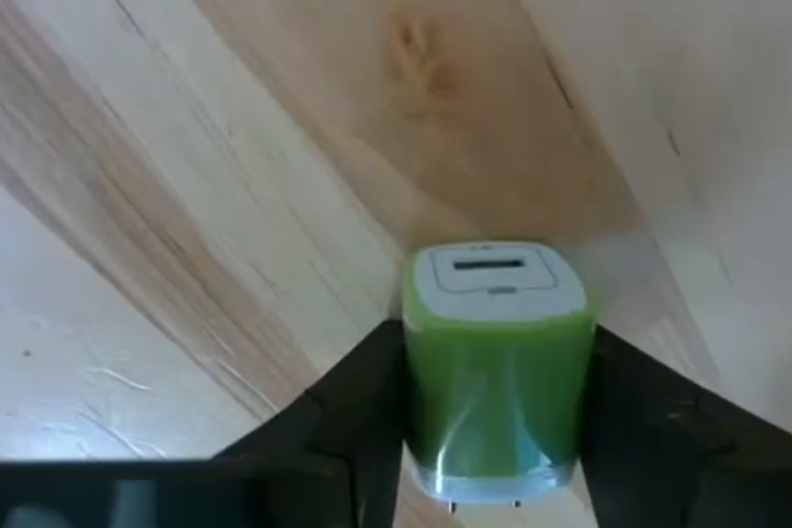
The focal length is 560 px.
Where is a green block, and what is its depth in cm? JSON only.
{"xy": [496, 358], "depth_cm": 8.1}
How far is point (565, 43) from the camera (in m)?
0.087
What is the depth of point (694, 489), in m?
0.061
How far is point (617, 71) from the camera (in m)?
0.090
